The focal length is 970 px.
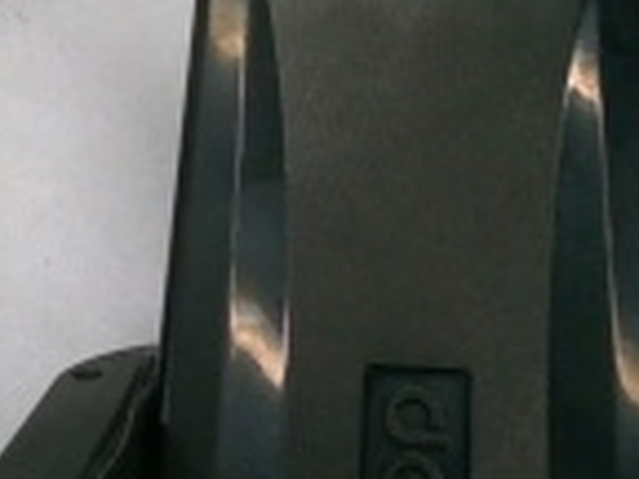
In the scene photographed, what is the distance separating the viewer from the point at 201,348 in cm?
8.0

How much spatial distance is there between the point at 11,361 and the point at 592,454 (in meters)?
0.07

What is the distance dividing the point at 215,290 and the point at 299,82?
0.02 metres

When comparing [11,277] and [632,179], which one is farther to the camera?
[11,277]

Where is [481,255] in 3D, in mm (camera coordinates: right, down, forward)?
(14, 1, 83)

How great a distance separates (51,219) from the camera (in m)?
0.12

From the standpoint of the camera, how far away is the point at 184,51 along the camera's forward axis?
0.434 feet

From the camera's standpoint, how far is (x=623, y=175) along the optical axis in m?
0.09

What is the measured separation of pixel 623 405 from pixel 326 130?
0.04 metres

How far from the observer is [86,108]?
5.07 inches

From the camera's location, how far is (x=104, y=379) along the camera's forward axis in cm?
8.4

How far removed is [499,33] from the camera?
9.1 cm

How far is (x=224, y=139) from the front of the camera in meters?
0.09

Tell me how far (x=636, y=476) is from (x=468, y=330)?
0.059 feet

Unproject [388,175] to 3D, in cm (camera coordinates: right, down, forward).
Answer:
(0.6, -0.5, 8.6)

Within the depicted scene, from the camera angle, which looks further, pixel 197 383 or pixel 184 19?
pixel 184 19

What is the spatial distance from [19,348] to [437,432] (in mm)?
60

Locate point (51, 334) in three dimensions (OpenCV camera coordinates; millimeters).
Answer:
(-33, 12, 116)

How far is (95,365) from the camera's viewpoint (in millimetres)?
88

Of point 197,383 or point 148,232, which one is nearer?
point 197,383
